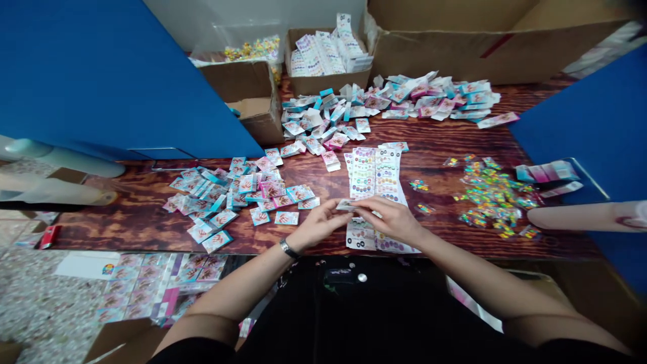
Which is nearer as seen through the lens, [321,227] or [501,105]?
[321,227]

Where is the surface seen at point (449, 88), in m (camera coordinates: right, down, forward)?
(0.431, -0.406, 0.516)

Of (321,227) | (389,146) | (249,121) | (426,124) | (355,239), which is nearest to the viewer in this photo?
(321,227)

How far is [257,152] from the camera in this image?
18.51 inches

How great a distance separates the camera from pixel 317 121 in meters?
0.492

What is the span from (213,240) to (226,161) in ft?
1.046

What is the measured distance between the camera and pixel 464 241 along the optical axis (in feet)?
1.320

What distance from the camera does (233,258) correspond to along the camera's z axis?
538 millimetres

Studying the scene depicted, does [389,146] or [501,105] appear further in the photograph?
[501,105]

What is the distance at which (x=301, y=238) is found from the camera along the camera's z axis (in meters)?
0.262

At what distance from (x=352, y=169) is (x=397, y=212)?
25.6 cm

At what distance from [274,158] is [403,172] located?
0.400m

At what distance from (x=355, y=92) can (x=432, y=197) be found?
49.4cm

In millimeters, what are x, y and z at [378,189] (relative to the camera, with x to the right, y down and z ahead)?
(163, 27, 432)

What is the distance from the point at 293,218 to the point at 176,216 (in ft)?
1.107

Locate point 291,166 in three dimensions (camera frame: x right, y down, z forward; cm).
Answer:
(-8.7, -6.4, 49.9)

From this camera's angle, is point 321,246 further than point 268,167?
No

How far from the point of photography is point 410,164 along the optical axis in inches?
19.35

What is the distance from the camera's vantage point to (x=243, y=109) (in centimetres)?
62.4

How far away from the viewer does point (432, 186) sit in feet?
1.478

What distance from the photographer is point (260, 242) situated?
1.347 feet

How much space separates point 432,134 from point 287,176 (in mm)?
525

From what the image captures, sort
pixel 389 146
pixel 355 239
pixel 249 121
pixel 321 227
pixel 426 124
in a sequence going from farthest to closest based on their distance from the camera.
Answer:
1. pixel 426 124
2. pixel 389 146
3. pixel 249 121
4. pixel 355 239
5. pixel 321 227
